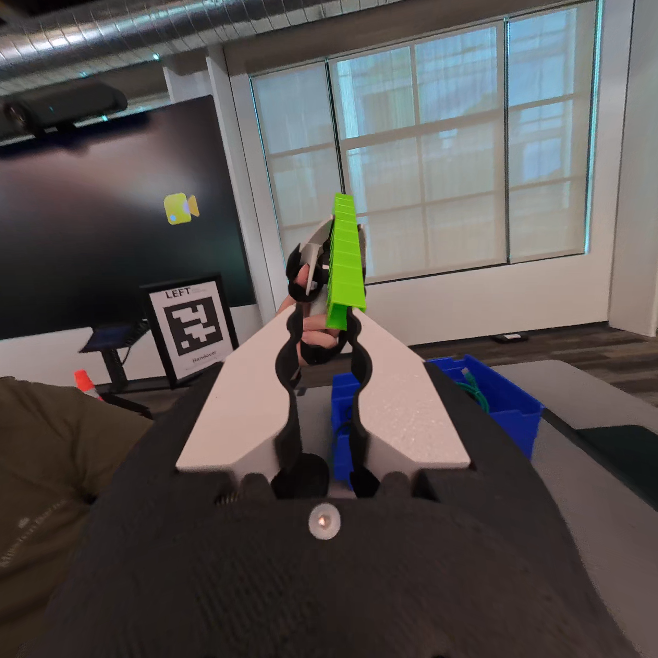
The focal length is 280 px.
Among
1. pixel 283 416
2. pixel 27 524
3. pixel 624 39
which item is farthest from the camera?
pixel 624 39

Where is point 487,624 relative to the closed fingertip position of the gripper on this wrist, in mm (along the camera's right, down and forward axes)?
(24, 55, -114)

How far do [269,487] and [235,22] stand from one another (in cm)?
281.3

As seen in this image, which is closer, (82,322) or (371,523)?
(371,523)

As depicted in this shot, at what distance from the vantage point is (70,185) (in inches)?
54.50

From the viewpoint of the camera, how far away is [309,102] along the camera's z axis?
2575mm

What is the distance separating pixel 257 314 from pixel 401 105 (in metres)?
2.360

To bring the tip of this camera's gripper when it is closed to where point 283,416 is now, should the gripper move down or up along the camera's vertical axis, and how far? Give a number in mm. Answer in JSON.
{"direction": "down", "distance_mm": 37}

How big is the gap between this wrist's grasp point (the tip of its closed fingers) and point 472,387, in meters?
0.437

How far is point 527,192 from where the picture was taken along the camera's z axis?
2.640m

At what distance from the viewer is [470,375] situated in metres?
0.505

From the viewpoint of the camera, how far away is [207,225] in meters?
1.389

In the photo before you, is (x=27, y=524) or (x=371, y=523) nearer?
(x=371, y=523)

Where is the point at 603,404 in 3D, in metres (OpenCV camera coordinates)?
(0.502, 0.138, 0.505)

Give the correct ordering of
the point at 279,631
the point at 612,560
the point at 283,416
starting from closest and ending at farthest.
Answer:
the point at 279,631
the point at 283,416
the point at 612,560

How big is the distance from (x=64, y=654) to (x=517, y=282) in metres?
3.388

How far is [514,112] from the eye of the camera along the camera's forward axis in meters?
2.496

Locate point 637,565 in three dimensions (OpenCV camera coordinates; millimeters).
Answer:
(301, 231, 269)

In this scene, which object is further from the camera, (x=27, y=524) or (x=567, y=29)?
(x=567, y=29)

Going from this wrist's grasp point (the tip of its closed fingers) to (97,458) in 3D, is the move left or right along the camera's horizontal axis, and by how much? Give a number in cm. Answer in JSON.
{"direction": "left", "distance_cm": 29.9}

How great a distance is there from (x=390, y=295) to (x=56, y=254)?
253.8 cm

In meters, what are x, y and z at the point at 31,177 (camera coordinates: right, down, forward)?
(-1.498, -0.764, 1.387)

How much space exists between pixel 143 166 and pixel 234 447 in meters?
1.745

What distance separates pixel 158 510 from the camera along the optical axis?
0.055 meters

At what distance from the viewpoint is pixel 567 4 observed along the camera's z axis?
89.78 inches

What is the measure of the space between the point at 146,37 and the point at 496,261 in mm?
3341

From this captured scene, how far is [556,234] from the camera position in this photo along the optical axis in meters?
2.703
